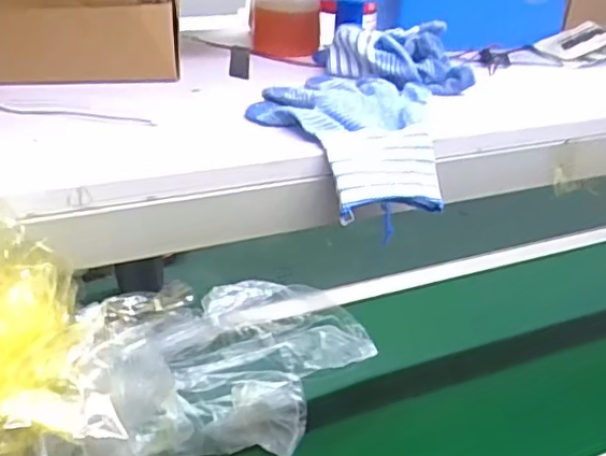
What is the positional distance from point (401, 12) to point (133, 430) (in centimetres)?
62.6

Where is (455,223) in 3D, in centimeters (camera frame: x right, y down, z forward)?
(38.4, -1.2, 156.5)

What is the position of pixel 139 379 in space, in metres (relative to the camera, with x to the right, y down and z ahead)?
(-0.222, 0.205, 0.840)

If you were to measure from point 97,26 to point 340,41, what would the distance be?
205 millimetres

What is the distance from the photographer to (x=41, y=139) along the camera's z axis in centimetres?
40.4

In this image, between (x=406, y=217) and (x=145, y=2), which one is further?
(x=406, y=217)

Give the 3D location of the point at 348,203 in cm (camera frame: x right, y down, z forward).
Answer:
(2.9, -1.5, 39.1)

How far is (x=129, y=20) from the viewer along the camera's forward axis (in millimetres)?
484

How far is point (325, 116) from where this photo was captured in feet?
1.401

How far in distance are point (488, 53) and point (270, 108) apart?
29.8 centimetres

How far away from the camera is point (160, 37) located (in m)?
0.497

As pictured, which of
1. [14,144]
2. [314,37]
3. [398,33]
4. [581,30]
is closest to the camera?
[14,144]

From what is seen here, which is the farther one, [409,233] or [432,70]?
[409,233]

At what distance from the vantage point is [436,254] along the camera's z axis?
152.3cm

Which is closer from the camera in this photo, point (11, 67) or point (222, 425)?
point (11, 67)

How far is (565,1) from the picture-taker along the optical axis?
671 millimetres

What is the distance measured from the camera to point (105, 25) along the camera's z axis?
482 mm

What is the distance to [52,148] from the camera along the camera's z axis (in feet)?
1.293

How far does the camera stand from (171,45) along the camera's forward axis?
0.504 m

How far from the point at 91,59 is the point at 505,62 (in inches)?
15.40

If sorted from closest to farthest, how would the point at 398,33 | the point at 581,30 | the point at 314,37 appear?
the point at 398,33
the point at 314,37
the point at 581,30

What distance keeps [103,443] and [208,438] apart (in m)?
0.131

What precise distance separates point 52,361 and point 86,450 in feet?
1.891
